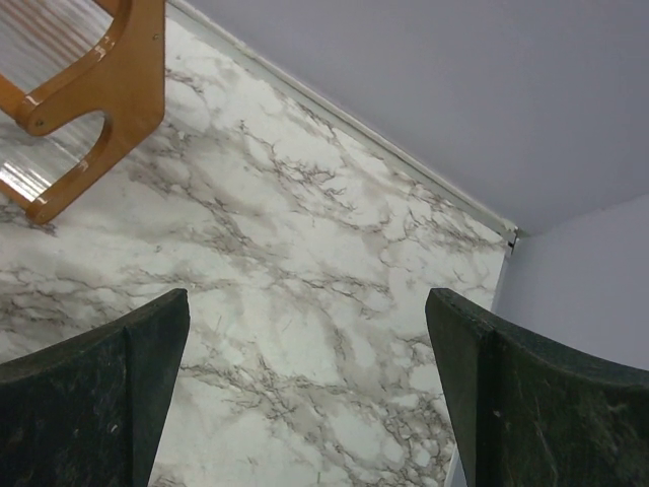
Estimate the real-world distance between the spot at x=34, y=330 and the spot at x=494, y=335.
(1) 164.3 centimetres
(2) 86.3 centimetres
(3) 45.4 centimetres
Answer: 3
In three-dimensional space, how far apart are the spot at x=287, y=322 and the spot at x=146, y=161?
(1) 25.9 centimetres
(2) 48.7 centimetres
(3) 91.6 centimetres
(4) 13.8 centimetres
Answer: 1
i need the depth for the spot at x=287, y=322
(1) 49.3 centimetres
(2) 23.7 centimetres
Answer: 1
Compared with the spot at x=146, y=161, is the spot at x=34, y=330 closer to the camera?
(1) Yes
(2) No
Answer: 1
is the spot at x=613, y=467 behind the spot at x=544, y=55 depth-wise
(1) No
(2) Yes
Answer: 1
